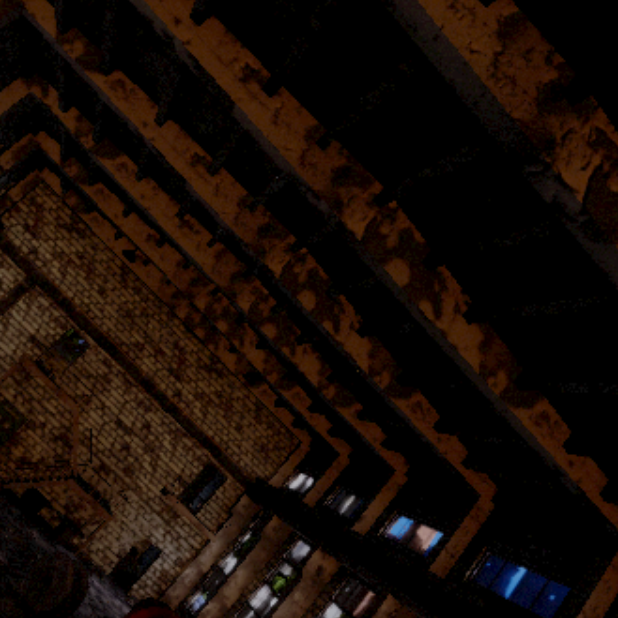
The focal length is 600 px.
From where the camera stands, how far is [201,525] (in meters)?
25.9

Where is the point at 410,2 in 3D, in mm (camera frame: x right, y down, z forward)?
(1063, -3293, 6607)

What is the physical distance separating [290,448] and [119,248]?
491 inches

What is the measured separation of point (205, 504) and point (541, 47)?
81.1 ft

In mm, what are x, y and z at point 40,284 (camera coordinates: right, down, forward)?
(-11834, -1051, 25501)

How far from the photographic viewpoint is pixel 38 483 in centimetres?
2209

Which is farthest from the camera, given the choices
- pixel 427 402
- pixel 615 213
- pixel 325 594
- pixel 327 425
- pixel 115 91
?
pixel 327 425

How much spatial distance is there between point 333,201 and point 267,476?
2045 centimetres

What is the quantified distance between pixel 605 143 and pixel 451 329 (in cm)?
497

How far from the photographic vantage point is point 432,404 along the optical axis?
16.5 metres

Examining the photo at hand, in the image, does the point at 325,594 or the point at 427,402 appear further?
the point at 325,594

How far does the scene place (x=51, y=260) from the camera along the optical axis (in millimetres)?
25867

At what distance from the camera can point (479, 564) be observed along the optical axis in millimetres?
15793

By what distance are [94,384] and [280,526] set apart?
10.2 metres

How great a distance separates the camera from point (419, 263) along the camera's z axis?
11.5 m

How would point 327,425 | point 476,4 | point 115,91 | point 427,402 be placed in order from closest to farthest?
point 476,4, point 115,91, point 427,402, point 327,425

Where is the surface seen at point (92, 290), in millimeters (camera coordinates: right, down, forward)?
(-9814, -827, 26424)

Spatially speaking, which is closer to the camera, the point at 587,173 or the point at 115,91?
the point at 587,173

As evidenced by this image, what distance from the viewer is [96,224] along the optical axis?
1039 inches

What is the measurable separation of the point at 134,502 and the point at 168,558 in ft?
9.83

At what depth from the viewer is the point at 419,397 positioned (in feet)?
53.9

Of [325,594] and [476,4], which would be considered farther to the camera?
[325,594]

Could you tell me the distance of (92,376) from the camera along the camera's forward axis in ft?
85.4
